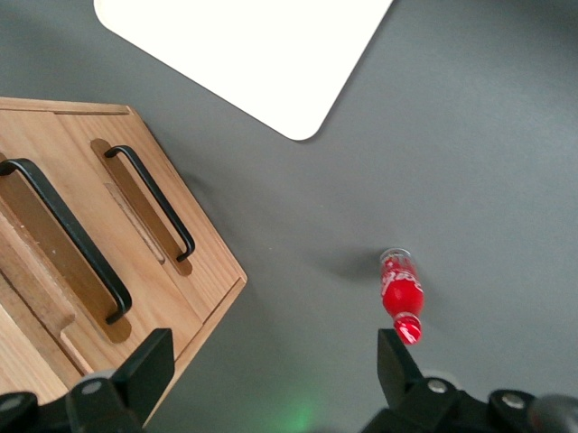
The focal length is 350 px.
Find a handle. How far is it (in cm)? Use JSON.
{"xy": [24, 166], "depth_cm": 29.4}
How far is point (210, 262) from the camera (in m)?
0.531
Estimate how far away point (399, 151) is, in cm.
49.8
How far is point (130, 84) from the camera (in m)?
0.545
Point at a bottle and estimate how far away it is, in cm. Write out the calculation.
Position in the image: (402, 293)
Opposite edges: (382, 296), (423, 295)
Apparent size = √((423 − 382)² + (296 − 295)²) = 41 px
True size ≈ 5.0 cm
Depth = focal length × true size ÷ apparent size = 350 × 5.0 ÷ 41 = 42.7 cm
